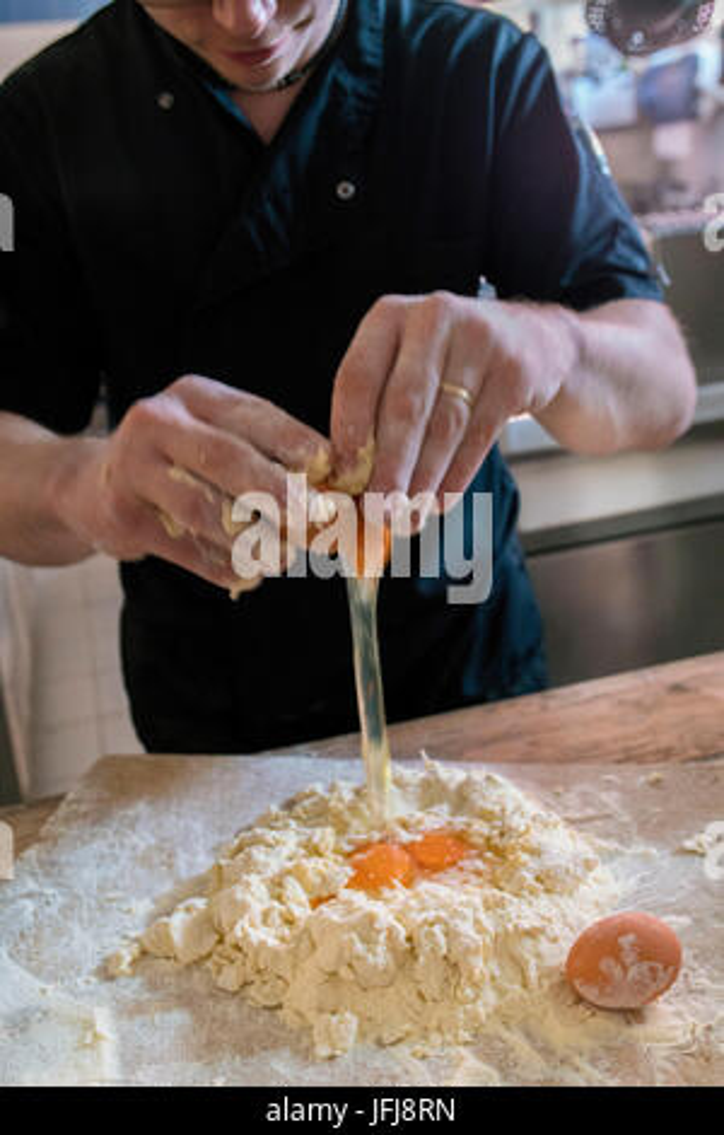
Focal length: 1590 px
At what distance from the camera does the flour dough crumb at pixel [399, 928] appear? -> 77.8 centimeters
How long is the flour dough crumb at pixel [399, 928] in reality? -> 25.0 centimeters
